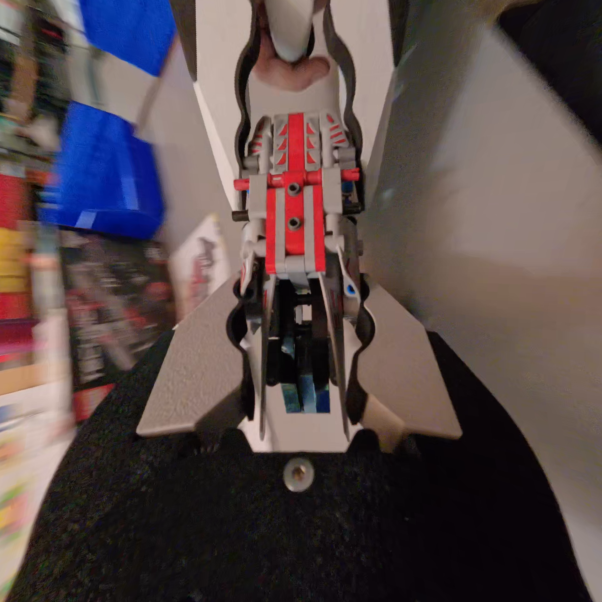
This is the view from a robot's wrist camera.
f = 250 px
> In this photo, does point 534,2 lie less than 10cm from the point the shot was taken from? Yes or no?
no
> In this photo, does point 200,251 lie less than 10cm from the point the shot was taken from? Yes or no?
no
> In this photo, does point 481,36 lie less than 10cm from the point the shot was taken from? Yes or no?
no
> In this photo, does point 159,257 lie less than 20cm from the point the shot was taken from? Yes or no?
no
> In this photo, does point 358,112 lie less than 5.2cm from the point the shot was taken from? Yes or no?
no
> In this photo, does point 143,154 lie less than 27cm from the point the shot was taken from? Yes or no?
no
